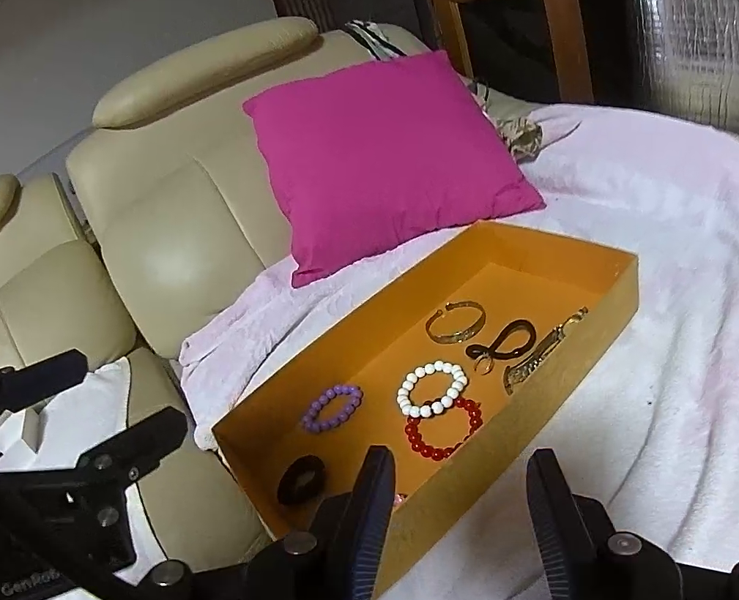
the surface at (669, 472) distance from the surface at (562, 39): 97.1 centimetres.
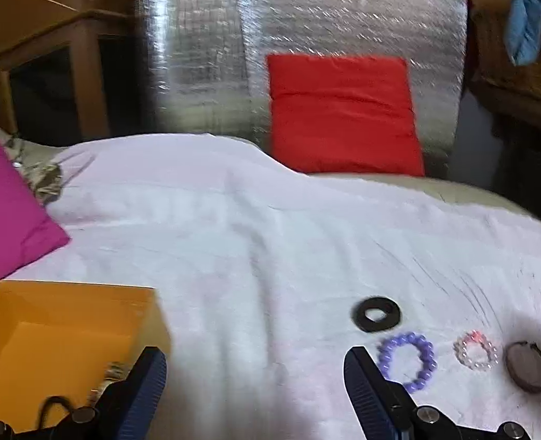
the surface at (423, 227) distance from the surface at (341, 156): 35.2 centimetres.
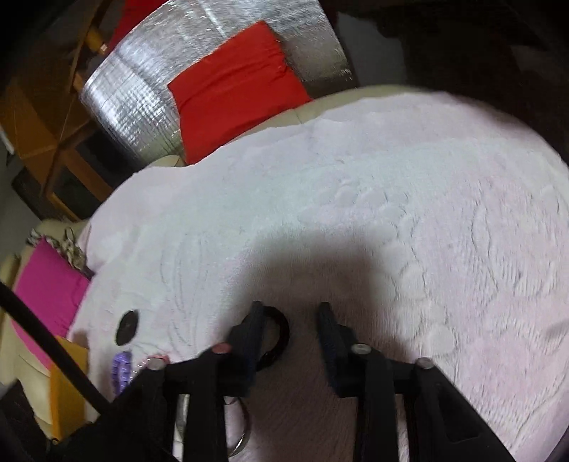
the surface at (380, 223) distance from the surface at (191, 85): 73.7 centimetres.
